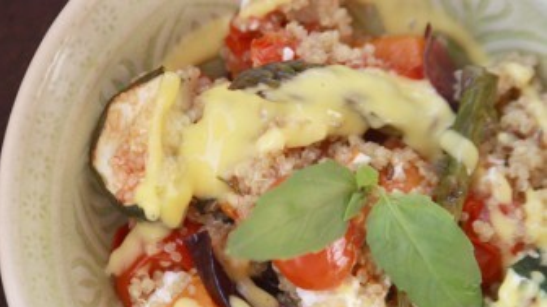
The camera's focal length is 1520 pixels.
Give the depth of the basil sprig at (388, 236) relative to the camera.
Around 39.4 centimetres.
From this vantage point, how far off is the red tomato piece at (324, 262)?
Close to 40.6 centimetres.
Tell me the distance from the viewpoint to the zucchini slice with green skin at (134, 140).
Its depth is about 42.2 centimetres.
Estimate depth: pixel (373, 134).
Roughly 43.0 centimetres from the viewpoint.
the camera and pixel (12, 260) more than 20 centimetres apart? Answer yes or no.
yes
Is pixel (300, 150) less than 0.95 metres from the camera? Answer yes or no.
yes
